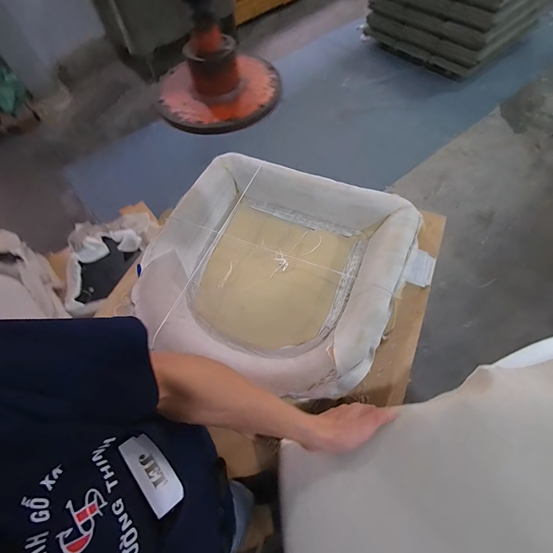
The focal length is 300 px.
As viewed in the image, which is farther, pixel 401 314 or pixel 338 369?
pixel 401 314

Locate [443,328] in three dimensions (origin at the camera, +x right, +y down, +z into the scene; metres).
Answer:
(0.988, 0.308, 1.757)

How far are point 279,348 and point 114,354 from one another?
0.437 metres

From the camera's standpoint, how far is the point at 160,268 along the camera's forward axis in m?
0.683

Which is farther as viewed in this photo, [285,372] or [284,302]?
[284,302]

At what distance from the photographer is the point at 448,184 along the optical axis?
2131mm

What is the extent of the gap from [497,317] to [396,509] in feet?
5.742

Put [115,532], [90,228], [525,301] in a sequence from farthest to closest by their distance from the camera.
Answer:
1. [525,301]
2. [90,228]
3. [115,532]

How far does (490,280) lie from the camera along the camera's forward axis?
178.8 centimetres

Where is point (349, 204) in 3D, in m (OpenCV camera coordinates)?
(0.191, -0.190, 0.781)

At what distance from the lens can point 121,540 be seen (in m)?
0.178

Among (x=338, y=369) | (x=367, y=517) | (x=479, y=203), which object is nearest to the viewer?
(x=367, y=517)

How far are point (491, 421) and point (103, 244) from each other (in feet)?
5.626

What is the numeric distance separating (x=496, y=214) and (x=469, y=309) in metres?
0.762

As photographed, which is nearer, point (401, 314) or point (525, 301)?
point (401, 314)

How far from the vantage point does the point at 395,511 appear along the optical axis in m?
0.388

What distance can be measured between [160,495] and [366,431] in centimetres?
28.3

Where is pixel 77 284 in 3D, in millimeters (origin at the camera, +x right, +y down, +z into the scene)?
(-1040, 39, 1552)

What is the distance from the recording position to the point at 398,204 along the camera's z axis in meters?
0.722

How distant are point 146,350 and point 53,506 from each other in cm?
14.1

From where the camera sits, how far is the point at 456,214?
2.013 m

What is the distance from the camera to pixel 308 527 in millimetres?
398

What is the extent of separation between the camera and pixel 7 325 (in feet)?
0.668
